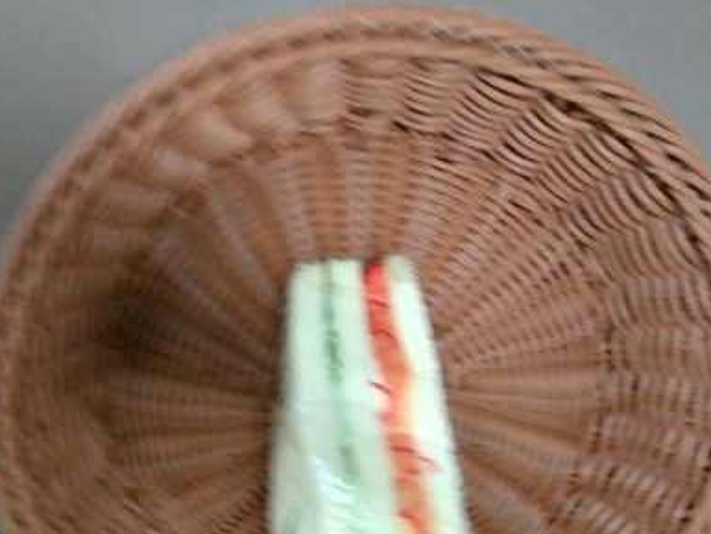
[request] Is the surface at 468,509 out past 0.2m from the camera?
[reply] Yes.
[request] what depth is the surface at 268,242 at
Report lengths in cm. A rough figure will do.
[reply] Depth: 29cm.
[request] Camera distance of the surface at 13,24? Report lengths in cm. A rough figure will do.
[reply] Close to 28cm.
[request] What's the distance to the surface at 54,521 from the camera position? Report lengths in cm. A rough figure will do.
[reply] Close to 26cm.
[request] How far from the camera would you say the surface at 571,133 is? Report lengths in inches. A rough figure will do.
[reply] Somewhere near 11in.
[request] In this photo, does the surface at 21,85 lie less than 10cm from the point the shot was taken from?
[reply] No.
